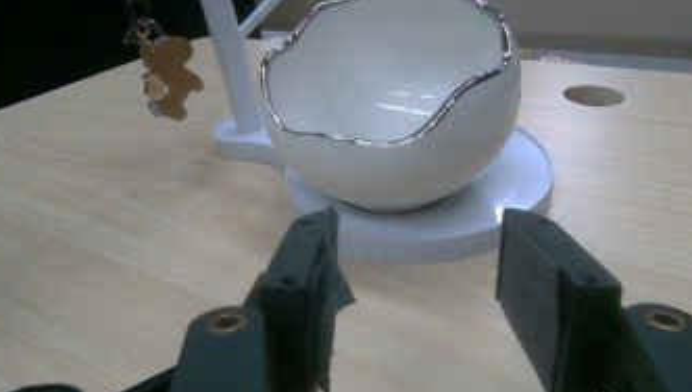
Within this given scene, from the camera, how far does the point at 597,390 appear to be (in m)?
0.071

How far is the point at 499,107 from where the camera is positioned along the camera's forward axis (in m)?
0.199

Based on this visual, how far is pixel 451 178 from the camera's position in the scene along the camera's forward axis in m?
0.208

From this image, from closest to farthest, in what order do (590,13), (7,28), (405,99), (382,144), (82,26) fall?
(382,144) → (405,99) → (7,28) → (82,26) → (590,13)

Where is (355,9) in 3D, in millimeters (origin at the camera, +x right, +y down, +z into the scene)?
(6, -107, 265)

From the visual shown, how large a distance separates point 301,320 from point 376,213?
17.4cm

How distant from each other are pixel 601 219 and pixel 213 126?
311mm

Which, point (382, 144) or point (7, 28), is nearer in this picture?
point (382, 144)

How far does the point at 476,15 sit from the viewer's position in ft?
0.760

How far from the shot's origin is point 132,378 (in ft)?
0.626

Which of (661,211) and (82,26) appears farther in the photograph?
(82,26)

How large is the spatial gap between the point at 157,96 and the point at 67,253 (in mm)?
116

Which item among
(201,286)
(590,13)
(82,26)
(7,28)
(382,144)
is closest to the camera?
(382,144)

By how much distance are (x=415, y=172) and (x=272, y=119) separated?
0.073 m

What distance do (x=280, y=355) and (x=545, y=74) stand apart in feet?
1.438

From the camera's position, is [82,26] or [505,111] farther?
[82,26]

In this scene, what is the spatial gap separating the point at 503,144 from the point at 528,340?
6.02 inches

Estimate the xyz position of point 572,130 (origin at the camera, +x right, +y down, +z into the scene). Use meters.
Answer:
(0.173, -0.050, 0.335)

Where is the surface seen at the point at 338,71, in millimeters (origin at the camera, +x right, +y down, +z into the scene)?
(-4, -75, 277)

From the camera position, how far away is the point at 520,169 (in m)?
0.270

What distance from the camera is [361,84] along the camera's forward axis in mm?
282

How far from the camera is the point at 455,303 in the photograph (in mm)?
202

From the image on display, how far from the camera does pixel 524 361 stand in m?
0.172
